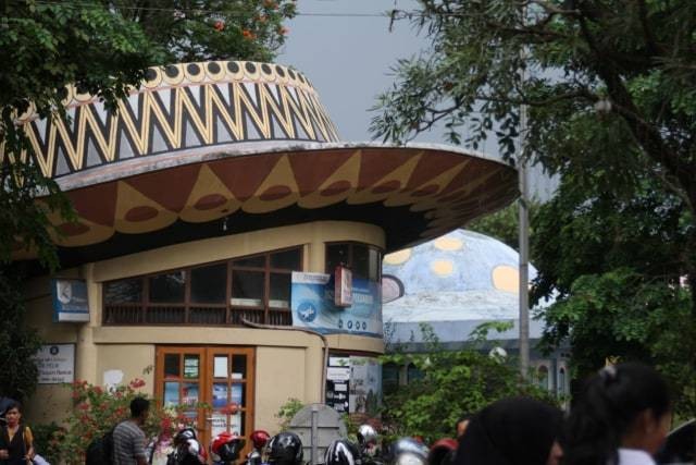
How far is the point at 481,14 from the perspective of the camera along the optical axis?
11.6m

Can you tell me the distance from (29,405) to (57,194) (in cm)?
949

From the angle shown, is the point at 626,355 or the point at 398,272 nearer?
the point at 626,355

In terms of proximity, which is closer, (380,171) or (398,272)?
(380,171)

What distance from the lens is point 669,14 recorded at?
12758mm

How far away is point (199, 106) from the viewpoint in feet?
85.5

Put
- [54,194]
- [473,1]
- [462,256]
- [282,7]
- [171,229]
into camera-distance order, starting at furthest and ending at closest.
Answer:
1. [462,256]
2. [282,7]
3. [171,229]
4. [54,194]
5. [473,1]

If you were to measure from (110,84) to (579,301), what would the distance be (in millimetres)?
11141

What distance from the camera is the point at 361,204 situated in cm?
2748

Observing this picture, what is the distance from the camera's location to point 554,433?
13.5 feet

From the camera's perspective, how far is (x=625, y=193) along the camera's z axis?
12992 mm

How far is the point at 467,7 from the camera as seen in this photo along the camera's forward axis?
12.1 m

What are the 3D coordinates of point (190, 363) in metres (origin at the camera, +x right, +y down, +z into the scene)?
(-2.98, 2.48, 26.09)

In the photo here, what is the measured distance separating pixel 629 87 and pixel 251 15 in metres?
12.1

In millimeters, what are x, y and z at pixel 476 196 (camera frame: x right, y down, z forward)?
(2761, -769, 29469)

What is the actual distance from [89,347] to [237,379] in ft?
9.40

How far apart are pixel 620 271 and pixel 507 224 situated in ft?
113

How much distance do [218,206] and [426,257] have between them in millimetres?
19982

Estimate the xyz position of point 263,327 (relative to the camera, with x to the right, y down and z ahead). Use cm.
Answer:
(-162, 182, 2647)

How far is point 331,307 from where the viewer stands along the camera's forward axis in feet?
90.1

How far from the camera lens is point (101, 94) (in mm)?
17312

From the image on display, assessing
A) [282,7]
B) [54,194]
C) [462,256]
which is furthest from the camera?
[462,256]
